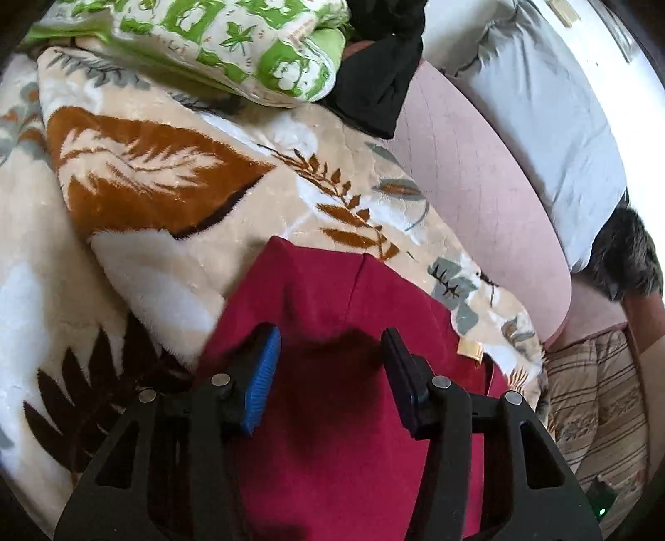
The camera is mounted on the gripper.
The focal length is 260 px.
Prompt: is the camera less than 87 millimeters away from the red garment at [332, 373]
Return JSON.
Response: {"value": false}

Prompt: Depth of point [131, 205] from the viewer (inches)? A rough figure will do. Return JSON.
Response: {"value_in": 3}

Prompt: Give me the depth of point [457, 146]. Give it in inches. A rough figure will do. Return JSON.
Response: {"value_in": 11}

